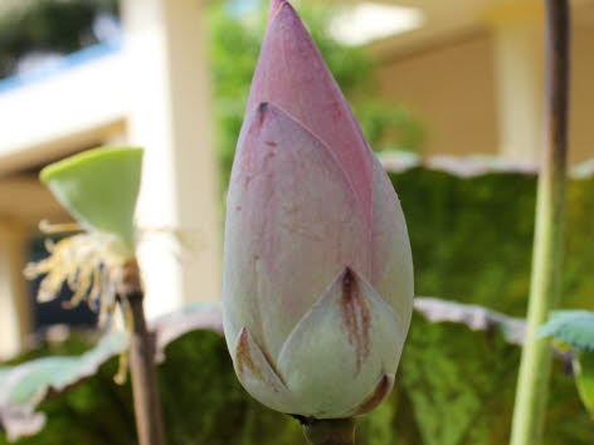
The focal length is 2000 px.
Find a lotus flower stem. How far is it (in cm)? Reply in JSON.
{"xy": [145, 400], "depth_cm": 66.6}
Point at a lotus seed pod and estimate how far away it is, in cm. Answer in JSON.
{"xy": [100, 191], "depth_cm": 66.6}
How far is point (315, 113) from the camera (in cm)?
52.5
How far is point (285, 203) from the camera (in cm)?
51.6
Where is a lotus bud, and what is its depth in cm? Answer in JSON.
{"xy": [310, 243], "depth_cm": 51.5}
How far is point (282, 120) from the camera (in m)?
0.52
